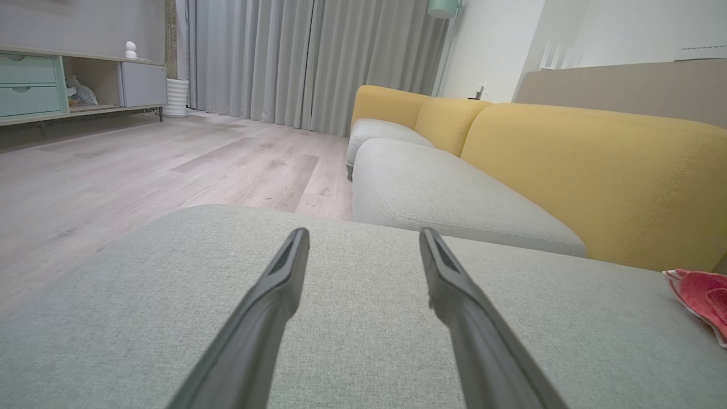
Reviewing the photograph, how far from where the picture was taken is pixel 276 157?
2.065 m

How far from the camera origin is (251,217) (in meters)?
0.413

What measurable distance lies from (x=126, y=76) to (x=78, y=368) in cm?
255.3

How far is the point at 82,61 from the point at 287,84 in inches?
75.59

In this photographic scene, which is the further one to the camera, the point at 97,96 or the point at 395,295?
the point at 97,96

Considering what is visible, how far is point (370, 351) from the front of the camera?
218 millimetres

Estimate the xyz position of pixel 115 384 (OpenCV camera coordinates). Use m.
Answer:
(-0.156, 0.107, 0.165)

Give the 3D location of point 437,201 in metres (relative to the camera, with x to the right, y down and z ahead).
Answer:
(0.184, -0.036, 0.680)

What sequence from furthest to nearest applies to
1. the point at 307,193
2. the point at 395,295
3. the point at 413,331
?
the point at 307,193, the point at 395,295, the point at 413,331

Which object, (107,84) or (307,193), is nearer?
(307,193)

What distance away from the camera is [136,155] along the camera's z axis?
61.62 inches

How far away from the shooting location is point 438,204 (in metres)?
0.668

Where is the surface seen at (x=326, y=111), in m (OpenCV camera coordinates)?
(-0.450, -1.328, 3.483)

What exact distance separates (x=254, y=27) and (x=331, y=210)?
9.541 ft

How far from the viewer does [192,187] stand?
1.329 meters

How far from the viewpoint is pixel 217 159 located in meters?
1.772

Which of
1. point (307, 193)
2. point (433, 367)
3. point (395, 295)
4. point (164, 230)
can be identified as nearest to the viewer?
point (433, 367)

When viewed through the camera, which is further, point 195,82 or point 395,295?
point 195,82

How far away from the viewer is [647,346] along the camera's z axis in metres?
0.270

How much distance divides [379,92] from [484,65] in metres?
1.005

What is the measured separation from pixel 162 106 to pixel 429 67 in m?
2.893

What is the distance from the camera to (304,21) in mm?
3082

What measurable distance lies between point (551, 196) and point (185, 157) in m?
1.914
